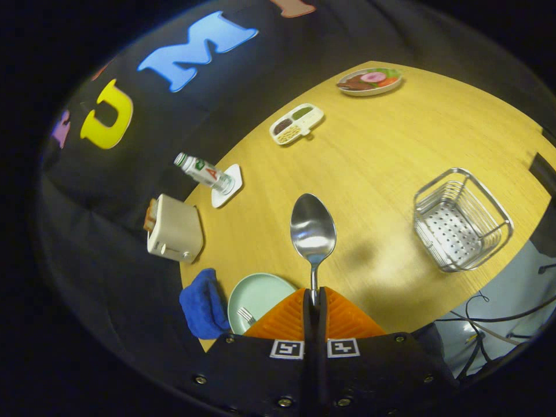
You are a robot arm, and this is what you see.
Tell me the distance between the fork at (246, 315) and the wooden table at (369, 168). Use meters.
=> 0.411 metres
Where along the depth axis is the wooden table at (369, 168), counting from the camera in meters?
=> 0.315 metres
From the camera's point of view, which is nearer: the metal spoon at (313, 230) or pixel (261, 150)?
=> the metal spoon at (313, 230)
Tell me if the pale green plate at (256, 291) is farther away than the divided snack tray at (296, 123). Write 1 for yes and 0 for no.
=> 0
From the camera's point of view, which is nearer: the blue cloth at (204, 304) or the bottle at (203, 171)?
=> the blue cloth
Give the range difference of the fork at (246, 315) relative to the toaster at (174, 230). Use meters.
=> -0.170 metres
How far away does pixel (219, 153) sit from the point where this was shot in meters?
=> 0.772 metres
